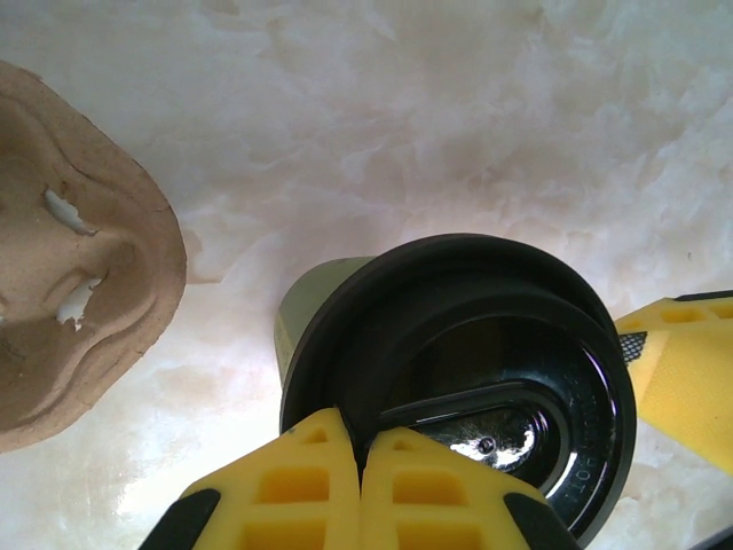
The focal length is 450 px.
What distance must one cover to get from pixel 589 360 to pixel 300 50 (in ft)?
0.553

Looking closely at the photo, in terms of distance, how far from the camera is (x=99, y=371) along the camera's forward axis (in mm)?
142

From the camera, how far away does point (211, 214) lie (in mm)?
190

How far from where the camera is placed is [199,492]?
0.064m

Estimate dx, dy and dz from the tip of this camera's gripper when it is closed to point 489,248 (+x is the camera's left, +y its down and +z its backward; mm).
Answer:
(-28, -41, -6)

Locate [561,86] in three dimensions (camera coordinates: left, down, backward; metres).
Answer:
(-0.109, -0.103, -0.239)

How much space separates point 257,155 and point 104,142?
6.8 cm

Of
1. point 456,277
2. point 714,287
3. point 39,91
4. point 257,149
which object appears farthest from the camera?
point 714,287

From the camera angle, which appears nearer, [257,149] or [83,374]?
[83,374]

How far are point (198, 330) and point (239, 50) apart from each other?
119 mm

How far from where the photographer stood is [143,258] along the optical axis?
0.532 ft

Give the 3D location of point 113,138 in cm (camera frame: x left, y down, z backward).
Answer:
(9.6, -5.5, -17.5)

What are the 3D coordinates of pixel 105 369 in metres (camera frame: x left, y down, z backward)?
(0.080, 0.029, -0.142)

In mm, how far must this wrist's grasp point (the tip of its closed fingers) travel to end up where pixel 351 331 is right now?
23

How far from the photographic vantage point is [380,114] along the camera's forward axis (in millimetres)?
209

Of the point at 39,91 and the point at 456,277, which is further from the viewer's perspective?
the point at 39,91

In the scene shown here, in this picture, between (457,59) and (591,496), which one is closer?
(591,496)

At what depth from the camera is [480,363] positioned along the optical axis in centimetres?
9.6

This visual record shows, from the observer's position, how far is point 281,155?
196 millimetres

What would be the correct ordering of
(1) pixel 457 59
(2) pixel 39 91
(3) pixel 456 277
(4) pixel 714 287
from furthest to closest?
1. (4) pixel 714 287
2. (1) pixel 457 59
3. (2) pixel 39 91
4. (3) pixel 456 277

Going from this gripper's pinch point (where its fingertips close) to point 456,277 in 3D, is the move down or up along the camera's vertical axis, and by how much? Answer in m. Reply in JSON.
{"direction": "up", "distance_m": 0.034}

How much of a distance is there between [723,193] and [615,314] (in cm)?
11.3

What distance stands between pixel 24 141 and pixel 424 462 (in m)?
0.151

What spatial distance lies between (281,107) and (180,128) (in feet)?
0.141

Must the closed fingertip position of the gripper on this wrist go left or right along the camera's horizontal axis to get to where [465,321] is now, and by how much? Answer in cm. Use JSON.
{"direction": "right", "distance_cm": 2.0}

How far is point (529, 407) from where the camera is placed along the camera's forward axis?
0.324 ft

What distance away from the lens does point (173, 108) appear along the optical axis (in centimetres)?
18.0
